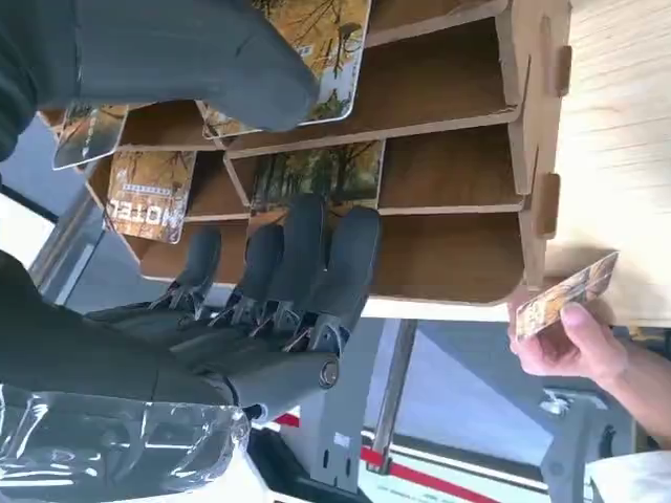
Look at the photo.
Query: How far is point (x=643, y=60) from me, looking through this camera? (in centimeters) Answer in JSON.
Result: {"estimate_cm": 21}
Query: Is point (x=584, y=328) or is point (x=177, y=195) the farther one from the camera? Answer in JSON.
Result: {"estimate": "point (x=584, y=328)"}
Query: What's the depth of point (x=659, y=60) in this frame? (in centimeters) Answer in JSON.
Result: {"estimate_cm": 21}
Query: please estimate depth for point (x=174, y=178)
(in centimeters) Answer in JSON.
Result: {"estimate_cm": 20}
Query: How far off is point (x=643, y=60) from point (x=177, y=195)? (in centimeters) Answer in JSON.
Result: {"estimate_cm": 22}
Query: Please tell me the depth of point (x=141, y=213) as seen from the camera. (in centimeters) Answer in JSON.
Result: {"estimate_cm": 21}
